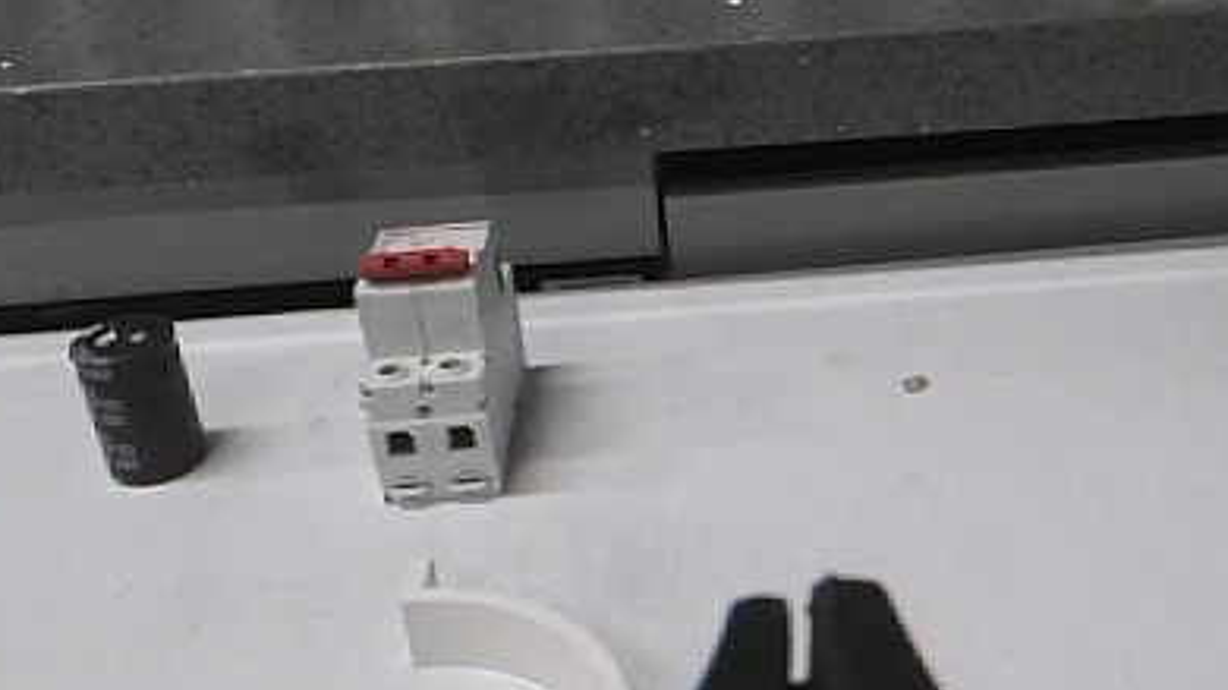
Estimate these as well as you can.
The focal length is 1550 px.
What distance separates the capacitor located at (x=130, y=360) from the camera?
Maybe 47.2 centimetres.

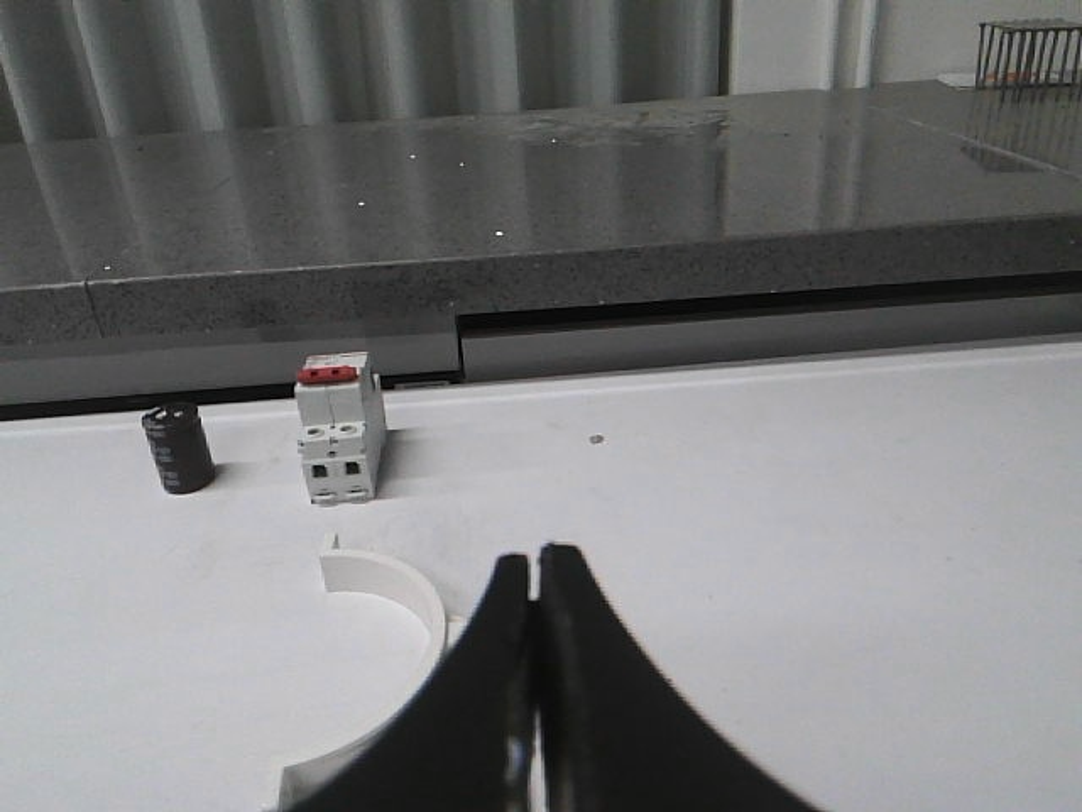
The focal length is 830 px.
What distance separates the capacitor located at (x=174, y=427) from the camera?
Maybe 47.2 centimetres.

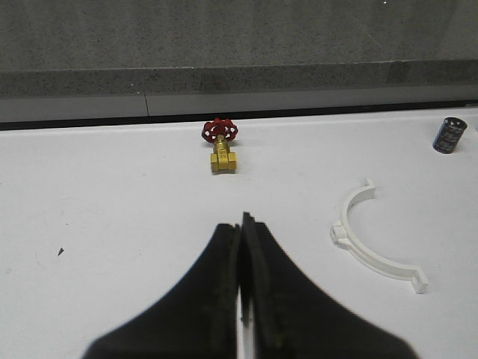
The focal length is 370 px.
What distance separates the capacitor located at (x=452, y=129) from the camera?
Maybe 51.1 centimetres.

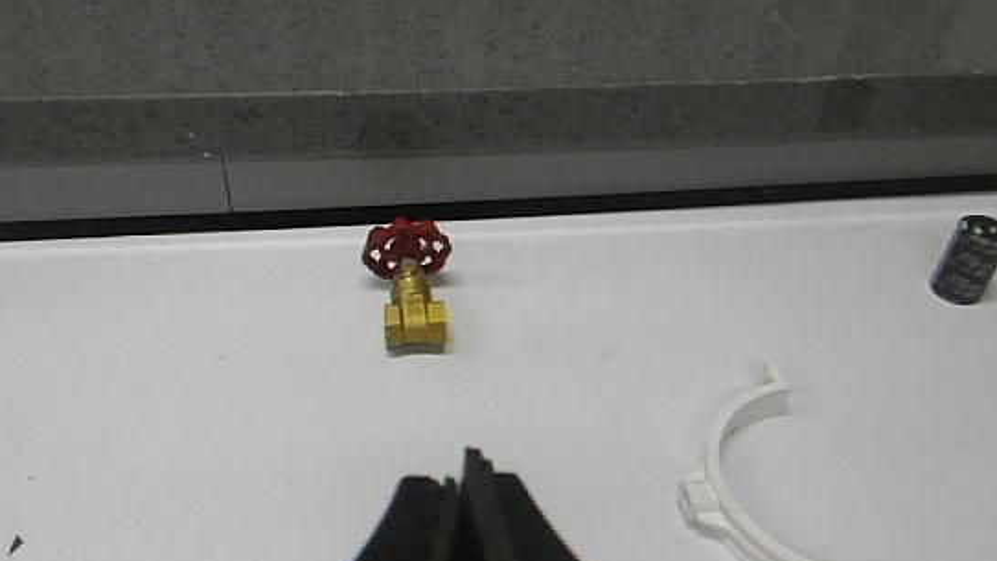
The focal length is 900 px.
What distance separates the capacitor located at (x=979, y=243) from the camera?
Maybe 51.2 centimetres.

